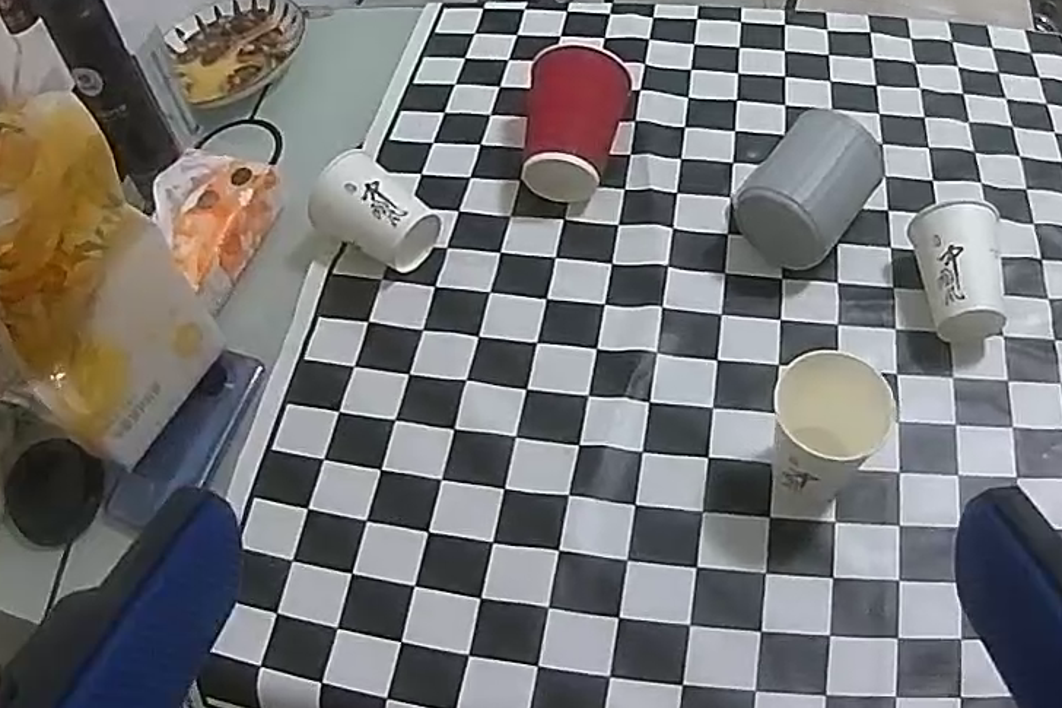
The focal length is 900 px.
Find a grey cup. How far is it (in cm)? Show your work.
Pixel: (808, 184)
Edges: (757, 252), (863, 126)
Size in the image = √((863 − 757)² + (252 − 126)²) = 165 px
Actual size ≈ 12.6 cm
Depth = focal length × actual size ÷ size in the image = 900 × 12.6 ÷ 165 = 68.7 cm
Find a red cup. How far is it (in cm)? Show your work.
Pixel: (572, 121)
Edges: (543, 197), (593, 47)
Size in the image = √((593 − 543)² + (197 − 47)²) = 158 px
Actual size ≈ 13.1 cm
Depth = focal length × actual size ÷ size in the image = 900 × 13.1 ÷ 158 = 74.6 cm
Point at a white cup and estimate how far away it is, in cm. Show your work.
Pixel: (374, 209)
Edges: (319, 175), (430, 252)
Size in the image = √((430 − 319)² + (252 − 175)²) = 135 px
Actual size ≈ 10.6 cm
Depth = focal length × actual size ÷ size in the image = 900 × 10.6 ÷ 135 = 70.7 cm
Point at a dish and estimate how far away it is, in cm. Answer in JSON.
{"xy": [232, 47], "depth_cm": 88.6}
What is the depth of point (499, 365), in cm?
64.3
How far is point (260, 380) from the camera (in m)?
0.647
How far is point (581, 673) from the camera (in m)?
0.499
